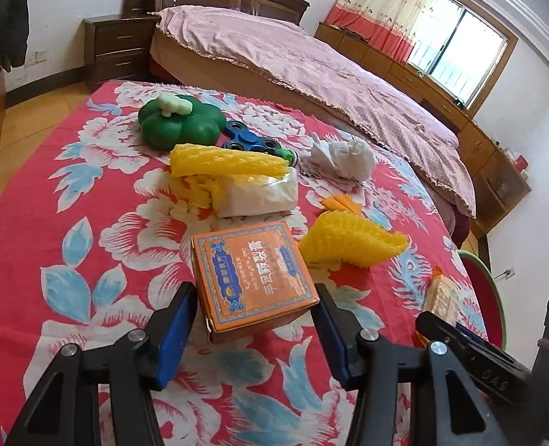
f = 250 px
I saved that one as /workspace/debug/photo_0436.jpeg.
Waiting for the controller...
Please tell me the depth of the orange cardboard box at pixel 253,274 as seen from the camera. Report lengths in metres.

0.106

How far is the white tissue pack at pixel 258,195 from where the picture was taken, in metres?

0.186

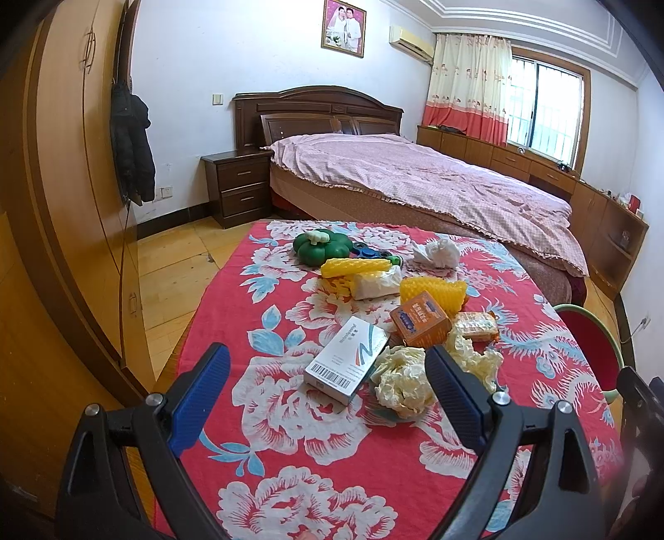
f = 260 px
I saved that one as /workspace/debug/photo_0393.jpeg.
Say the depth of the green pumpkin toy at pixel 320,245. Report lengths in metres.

0.387

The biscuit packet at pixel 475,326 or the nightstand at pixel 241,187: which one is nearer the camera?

biscuit packet

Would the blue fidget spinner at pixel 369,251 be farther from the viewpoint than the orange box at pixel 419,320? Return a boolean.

true

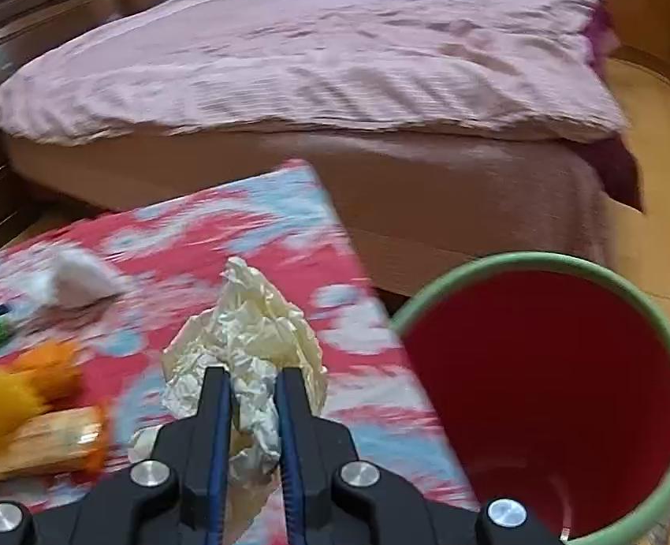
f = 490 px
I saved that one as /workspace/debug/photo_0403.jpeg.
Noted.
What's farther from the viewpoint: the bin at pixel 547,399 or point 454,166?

point 454,166

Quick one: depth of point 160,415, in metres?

0.276

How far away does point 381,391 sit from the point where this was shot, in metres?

0.274

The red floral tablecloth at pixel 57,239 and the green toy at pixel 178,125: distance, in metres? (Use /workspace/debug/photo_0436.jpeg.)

0.146

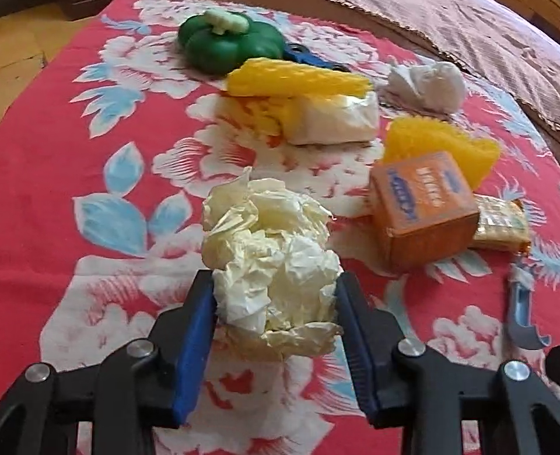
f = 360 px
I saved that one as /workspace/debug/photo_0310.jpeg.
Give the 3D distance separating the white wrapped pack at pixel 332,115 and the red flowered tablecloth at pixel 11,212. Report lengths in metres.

0.205

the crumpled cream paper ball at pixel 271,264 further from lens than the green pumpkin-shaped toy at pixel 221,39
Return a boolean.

false

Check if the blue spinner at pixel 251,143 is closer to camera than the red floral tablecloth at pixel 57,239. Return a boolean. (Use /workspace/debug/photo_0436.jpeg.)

false

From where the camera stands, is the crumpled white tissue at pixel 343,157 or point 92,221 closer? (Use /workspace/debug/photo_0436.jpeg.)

point 92,221

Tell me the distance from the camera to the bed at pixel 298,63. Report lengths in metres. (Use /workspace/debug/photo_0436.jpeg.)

0.912

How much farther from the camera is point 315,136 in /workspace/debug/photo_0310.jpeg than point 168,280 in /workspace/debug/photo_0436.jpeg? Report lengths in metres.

0.087

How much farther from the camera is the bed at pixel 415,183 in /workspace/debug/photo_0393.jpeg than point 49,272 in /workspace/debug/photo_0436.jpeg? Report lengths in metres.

0.965

